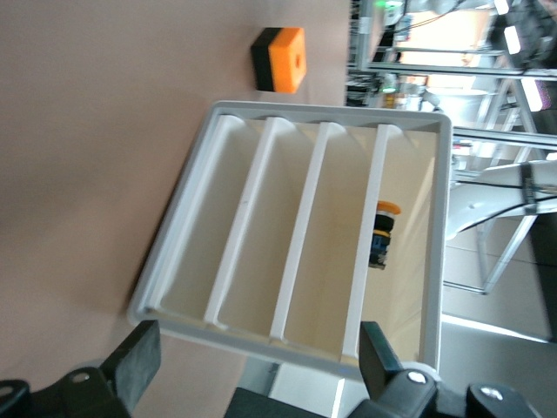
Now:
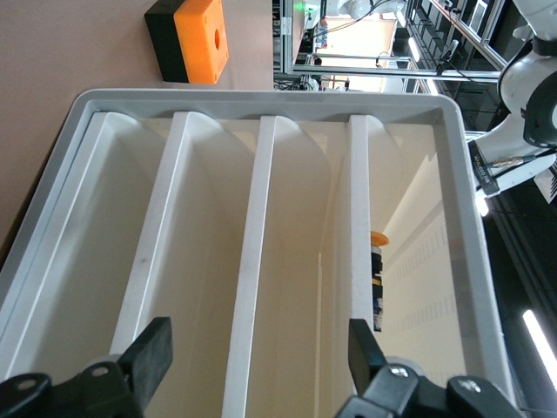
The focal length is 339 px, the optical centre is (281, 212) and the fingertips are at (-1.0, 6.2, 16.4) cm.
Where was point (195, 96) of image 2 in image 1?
[280, 107]
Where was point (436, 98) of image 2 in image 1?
[438, 115]
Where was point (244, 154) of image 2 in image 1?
[309, 146]
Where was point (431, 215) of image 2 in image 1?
[426, 200]
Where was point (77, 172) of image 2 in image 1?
[208, 154]
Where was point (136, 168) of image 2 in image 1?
[239, 151]
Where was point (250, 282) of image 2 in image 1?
[299, 236]
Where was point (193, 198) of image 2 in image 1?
[273, 173]
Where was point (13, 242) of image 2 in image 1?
[170, 201]
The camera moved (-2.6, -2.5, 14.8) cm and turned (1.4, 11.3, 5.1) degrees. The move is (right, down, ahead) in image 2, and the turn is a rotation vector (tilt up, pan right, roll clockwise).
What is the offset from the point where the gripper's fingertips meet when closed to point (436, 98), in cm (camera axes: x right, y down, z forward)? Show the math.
Match in image 1: (438, 115)
Lens distortion: small
With the camera's turn undone = (438, 115) rotated by (-1.4, -11.3, -5.1) degrees = (354, 120)
Parallax in x = 354 − 436 = -82 px
Pixels from centre = 354 − 281 = 73 px
Depth = (focal length × move right − pixels from centre × move ahead) / parallax = (339 × (-2.6) − 73 × 14.8) / (-82) = (-881.4 − 1080.4) / (-82) = -1961.8 / (-82) = 23.9 cm
Right of the camera ≈ 11.1 cm
Down from the camera ≈ -8.1 cm
Offset = (right, down, depth) − fingertips = (11.1, -8.1, 23.9) − (-1.0, 6.2, 16.4) = (12.1, -14.3, 7.5) cm
Is that point where the fingertips would close? no
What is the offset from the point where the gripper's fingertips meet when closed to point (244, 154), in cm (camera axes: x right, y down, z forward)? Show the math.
Match in image 1: (309, 146)
Lens distortion: small
With the camera's turn undone = (309, 146) rotated by (-1.4, -11.3, -5.1) degrees = (236, 155)
Parallax in x = 236 − 244 = -8 px, too small to triangulate
Estimated depth ≈ 30.1 cm
Right of the camera = (x − centre x) × depth / focal length = (244 − 281) × 30.1 / 339 = -3.3 cm
Down from the camera = (y − centre y) × depth / focal length = (154 − 212) × 30.1 / 339 = -5.1 cm
Offset = (right, down, depth) − fingertips = (-3.3, -5.1, 30.1) − (-1.0, 6.2, 16.4) = (-2.3, -11.3, 13.7) cm
Is that point where the fingertips would close? no
